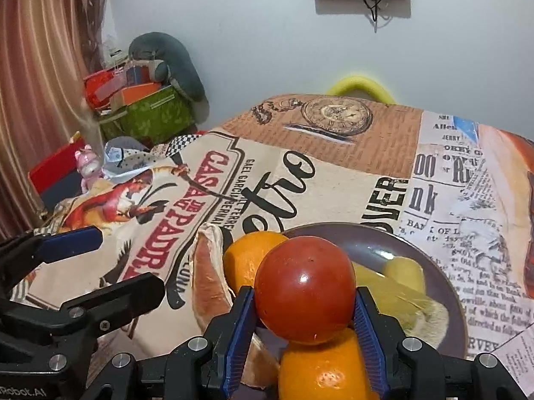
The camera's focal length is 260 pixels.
If someone dragged the dark plate at (369, 247) to the red tomato at (305, 285), would that drag bring the object closer to the camera or farther from it?
Answer:
closer
The red tomato at (305, 285) narrower than 9 cm? Return a boolean.
Answer:
true
Horizontally speaking, does the dark plate at (369, 247) need to move left or right to be in the middle of the image?
Answer:
left
